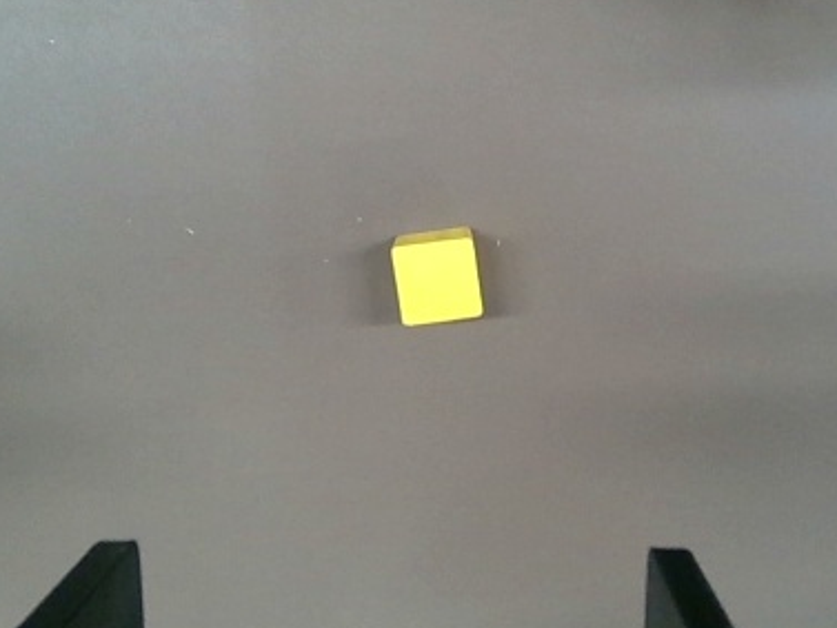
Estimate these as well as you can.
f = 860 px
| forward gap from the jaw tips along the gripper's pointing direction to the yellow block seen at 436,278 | 0.356 m |
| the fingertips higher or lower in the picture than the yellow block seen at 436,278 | lower |
